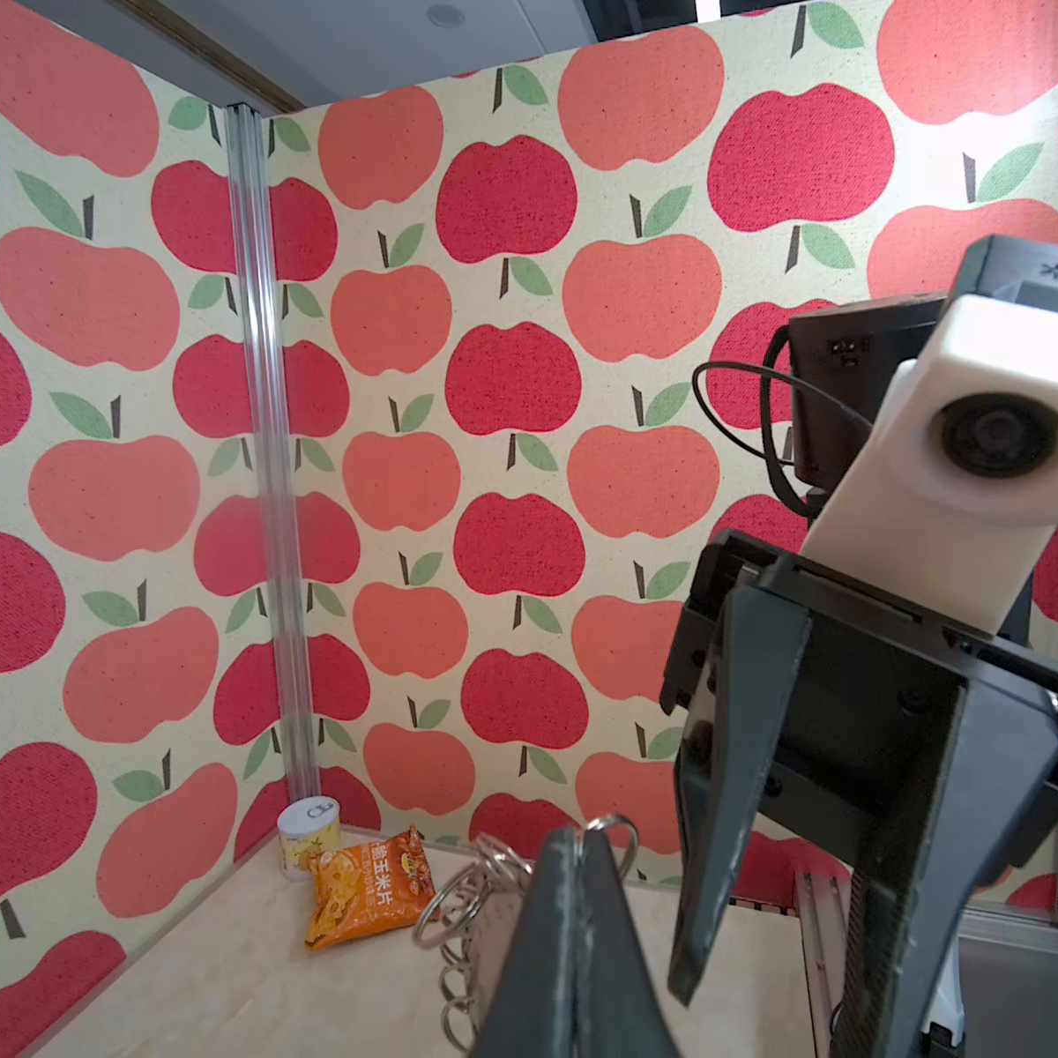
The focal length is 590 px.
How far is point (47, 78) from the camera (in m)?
0.61
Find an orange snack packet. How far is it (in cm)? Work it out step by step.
Location: (371, 879)
Endpoints: (352, 846), (374, 933)
Size in the image = sqrt((374 - 352)**2 + (933 - 846)**2) = 90 px
True size ~ 9.9 cm
Distance = focal length * true size / size in the image = 590 * 9.9 / 90 = 64.9 cm
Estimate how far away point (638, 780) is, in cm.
78.9
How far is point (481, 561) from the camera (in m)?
0.81
